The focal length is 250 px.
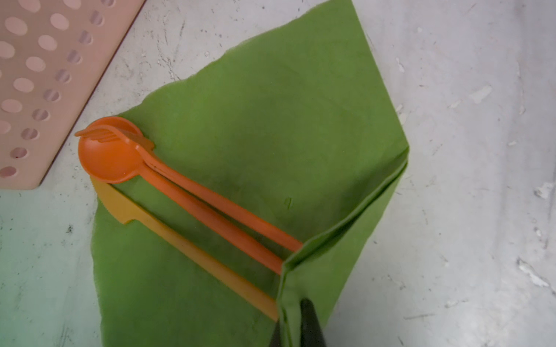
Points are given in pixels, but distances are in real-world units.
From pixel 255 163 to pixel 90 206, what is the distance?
134 millimetres

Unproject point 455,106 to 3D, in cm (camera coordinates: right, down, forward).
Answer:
(8.6, -3.0, 11.3)

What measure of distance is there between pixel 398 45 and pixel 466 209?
0.084 m

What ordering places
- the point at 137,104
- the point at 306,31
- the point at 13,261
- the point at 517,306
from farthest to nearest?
the point at 13,261 → the point at 137,104 → the point at 306,31 → the point at 517,306

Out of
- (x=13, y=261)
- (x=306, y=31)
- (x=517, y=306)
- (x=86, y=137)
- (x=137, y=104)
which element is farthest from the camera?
(x=13, y=261)

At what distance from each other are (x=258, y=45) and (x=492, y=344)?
0.594 ft

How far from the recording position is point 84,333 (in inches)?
6.91

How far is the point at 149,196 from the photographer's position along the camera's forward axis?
0.166 meters

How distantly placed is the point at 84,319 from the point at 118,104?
142mm

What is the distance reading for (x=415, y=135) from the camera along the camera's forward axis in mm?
117

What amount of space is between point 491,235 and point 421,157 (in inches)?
1.68

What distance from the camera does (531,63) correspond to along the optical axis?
104 millimetres

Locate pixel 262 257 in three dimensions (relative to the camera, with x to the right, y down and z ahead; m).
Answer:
(-0.007, 0.039, 0.125)

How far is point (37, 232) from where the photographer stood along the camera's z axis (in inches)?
8.21

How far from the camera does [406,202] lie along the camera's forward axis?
0.114 m

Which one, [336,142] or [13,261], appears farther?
[13,261]

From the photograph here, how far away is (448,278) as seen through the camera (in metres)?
0.103

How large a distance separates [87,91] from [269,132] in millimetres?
159

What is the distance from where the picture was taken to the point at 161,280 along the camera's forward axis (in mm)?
151

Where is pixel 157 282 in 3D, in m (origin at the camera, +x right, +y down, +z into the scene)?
(-0.070, 0.060, 0.152)

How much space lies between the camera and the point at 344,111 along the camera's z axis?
129 mm

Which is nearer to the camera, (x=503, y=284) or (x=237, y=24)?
(x=503, y=284)

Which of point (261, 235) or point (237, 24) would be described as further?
point (237, 24)
